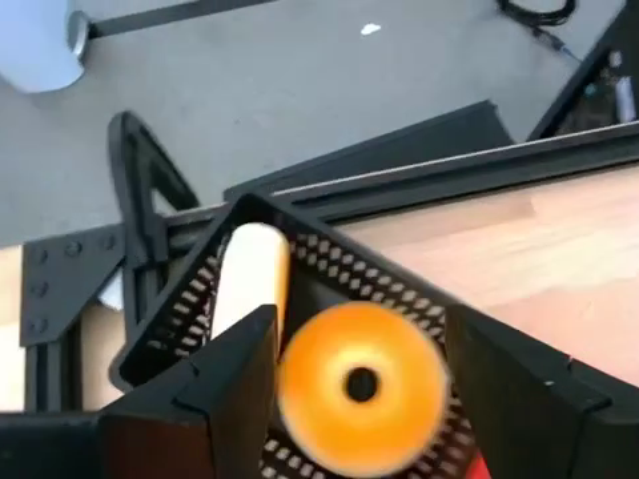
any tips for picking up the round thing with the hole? grip it gently by its outer sides
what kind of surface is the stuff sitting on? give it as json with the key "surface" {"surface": "light wood tabletop"}
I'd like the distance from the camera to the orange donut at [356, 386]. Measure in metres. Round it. 0.20
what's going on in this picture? a gripper is reaching over a black basket that holds an orange donut-shaped object and a long cream-coloured one, on a wooden table with a black metal frame along its edge.
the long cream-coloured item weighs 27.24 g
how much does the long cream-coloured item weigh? 27.24 g
